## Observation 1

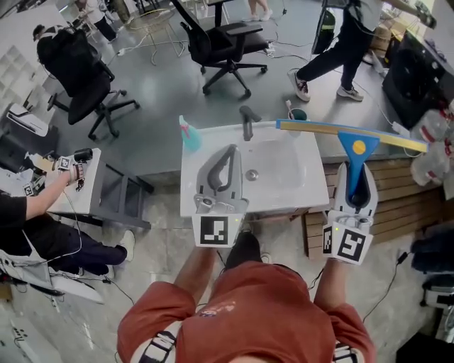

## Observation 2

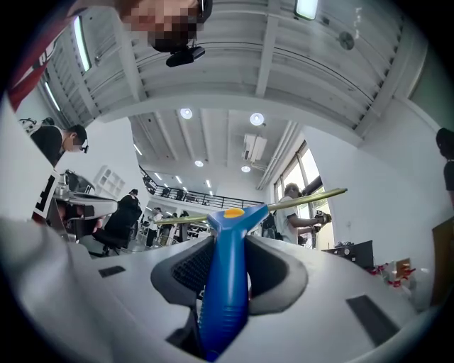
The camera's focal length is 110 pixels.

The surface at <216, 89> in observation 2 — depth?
1.29 m

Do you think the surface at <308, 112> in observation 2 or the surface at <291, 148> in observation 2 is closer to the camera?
the surface at <308, 112> in observation 2

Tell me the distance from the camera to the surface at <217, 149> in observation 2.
7.06 m

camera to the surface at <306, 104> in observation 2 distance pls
1.21 m

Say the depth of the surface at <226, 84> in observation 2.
1.22 m

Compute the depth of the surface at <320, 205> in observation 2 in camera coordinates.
2.59 m

